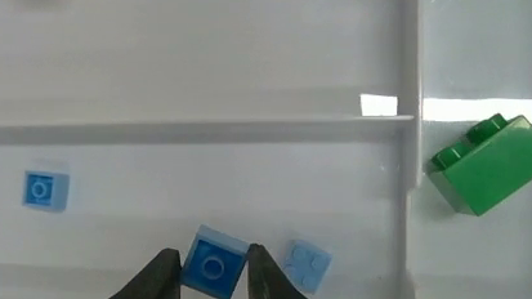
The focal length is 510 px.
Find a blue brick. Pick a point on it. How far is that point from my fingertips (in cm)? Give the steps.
Where the fingertips would meet: at (213, 257), depth ~ 14.9 cm
Blue brick: at (217, 258), depth ~ 14.5 cm
Forward = object depth - fingertip depth = 14.5 - 14.9 = -0.4 cm
Right of the fingertips ~ 0.1 cm
Down from the fingertips ~ 0.0 cm
Distance = sqrt(forward**2 + right**2 + down**2) = sqrt((-0.4)**2 + 0.1**2 + 0.0**2) = 0.4 cm
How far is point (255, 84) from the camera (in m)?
0.213
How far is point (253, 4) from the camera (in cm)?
21.3
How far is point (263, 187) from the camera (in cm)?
21.2
